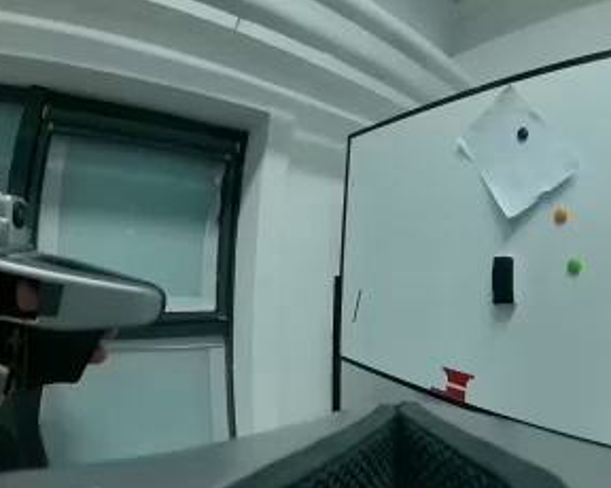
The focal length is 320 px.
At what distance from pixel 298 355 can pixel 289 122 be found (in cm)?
100.6

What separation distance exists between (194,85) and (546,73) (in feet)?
3.896

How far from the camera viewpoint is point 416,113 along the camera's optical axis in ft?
3.152

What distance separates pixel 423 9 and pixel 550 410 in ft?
7.509

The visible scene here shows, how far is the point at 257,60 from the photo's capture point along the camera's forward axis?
1.284 m

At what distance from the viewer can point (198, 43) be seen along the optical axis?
1176mm

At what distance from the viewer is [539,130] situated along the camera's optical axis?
0.599 metres

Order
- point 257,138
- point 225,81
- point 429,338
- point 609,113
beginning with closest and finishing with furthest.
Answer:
1. point 609,113
2. point 429,338
3. point 225,81
4. point 257,138

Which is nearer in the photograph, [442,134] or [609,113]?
[609,113]

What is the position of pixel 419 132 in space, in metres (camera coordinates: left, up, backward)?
(-0.350, 0.361, -0.945)

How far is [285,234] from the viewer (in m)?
1.372

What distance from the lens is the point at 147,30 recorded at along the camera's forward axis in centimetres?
108.7

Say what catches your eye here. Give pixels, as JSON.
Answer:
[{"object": "dark-framed window", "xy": [136, 249]}]

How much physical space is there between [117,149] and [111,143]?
0.037 meters

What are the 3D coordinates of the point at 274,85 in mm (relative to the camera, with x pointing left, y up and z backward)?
(155, 677, -1337)

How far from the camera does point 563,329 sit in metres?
0.529

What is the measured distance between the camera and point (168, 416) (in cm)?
140.2

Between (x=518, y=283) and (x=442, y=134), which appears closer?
(x=518, y=283)
